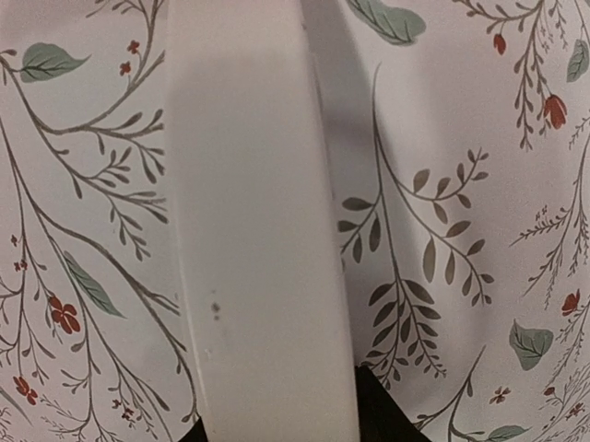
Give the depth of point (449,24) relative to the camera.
0.071 m
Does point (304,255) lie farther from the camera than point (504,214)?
No
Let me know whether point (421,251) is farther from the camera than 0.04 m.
Yes
